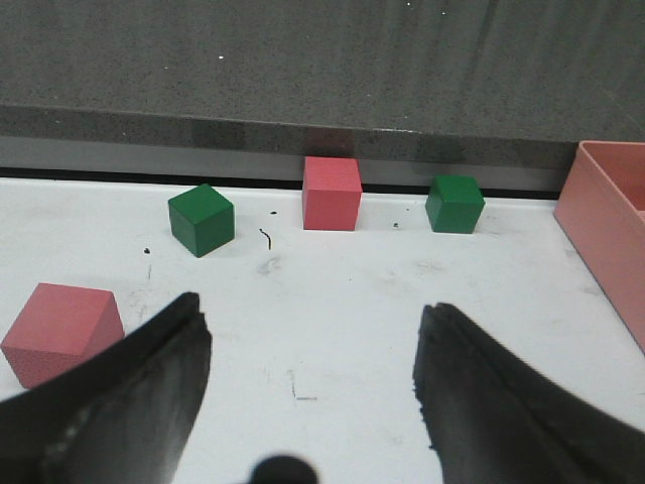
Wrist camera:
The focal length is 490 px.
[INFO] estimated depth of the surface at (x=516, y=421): 7.7 cm.
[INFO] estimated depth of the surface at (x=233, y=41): 68.9 cm.
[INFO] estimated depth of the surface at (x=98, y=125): 54.3 cm.
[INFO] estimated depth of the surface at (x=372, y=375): 43.5 cm.
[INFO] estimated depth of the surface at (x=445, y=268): 54.3 cm.
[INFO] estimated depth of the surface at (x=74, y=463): 6.3 cm.
